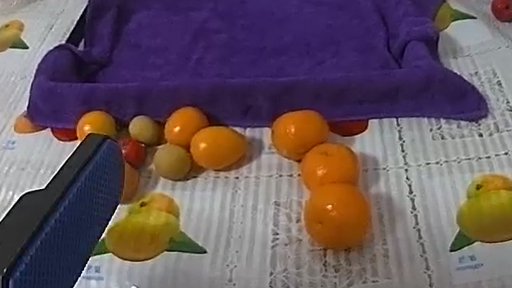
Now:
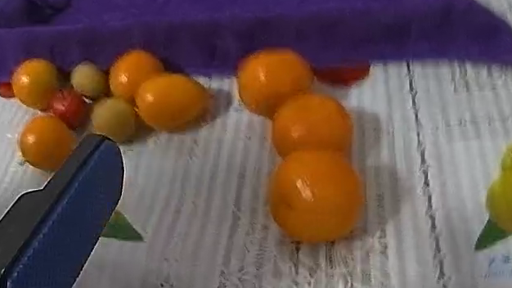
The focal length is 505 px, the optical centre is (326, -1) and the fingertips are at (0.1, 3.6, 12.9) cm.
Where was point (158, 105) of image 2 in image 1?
[208, 150]
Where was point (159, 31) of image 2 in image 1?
[203, 91]
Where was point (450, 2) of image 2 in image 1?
[430, 73]
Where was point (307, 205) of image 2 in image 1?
[332, 221]
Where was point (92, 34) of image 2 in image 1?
[145, 91]
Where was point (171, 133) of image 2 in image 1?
[218, 172]
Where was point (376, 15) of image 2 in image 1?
[374, 83]
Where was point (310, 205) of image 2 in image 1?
[335, 221]
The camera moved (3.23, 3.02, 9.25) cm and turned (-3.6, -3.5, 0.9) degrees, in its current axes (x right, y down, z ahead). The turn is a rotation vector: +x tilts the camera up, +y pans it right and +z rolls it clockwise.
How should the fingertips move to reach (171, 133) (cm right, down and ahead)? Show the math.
Match in image 1: (218, 172)
Lens distortion: noticeable, but triangulation still works here
With the camera's turn undone = (218, 172) rotated by (3.6, 3.5, -0.9) degrees = (254, 137)
Disparity in x = 254 - 171 = 83 px
Pixels from centre = 254 - 326 = -72 px
Depth = (focal length · move right - pixels from centre · move ahead) / disparity = (505 · 3.23 - (-72) · 9.25) / 83 = (1631.15 - (-666)) / 83 = 2297.15 / 83 = 27.7 cm
Right of the camera ≈ -9.0 cm
Down from the camera ≈ 7.8 cm
From the fingertips = (right, down, depth) - fingertips = (-9.0, 7.8, 27.7) - (0.1, 3.6, 12.9) = (-9.1, 4.2, 14.8) cm
If I closed now, would that point be between the fingertips? no
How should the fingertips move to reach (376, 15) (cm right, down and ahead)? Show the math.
Match in image 1: (374, 83)
Lens distortion: small
With the camera's turn undone = (374, 83) rotated by (3.6, 3.5, -0.9) degrees = (406, 50)
Disparity in y = 50 - 15 = 35 px
Pixels from centre = 50 - (-1) = 51 px
Depth = (focal length · move down - pixels from centre · move ahead) / disparity = (505 · 3.02 - 51 · 9.25) / 35 = (1525.1 - 471.75) / 35 = 1053.35 / 35 = 30.1 cm
Right of the camera = (x - centre x) · depth / focal length = (376 - 326) · 30.1 / 505 = 3.0 cm
Down from the camera = (y - centre y) · depth / focal length = (15 - (-1)) · 30.1 / 505 = 1.0 cm
From the fingertips = (right, down, depth) - fingertips = (3.0, 1.0, 30.1) - (0.1, 3.6, 12.9) = (2.9, -2.6, 17.2) cm
If I closed now, would that point be between the fingertips? no
